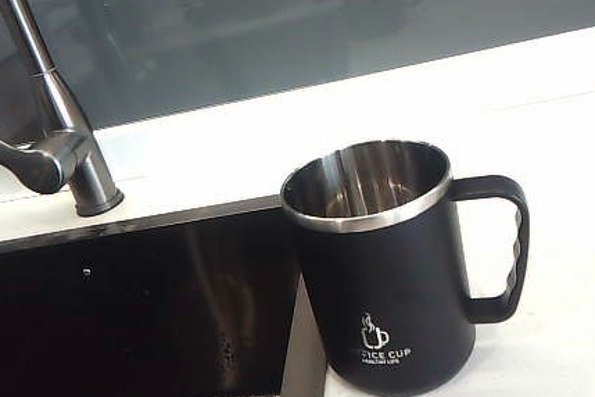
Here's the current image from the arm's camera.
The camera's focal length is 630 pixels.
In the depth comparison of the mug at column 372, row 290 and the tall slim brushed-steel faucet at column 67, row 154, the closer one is the mug.
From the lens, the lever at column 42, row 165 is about fifty-four centimetres away.
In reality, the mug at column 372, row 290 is eleven centimetres wide.
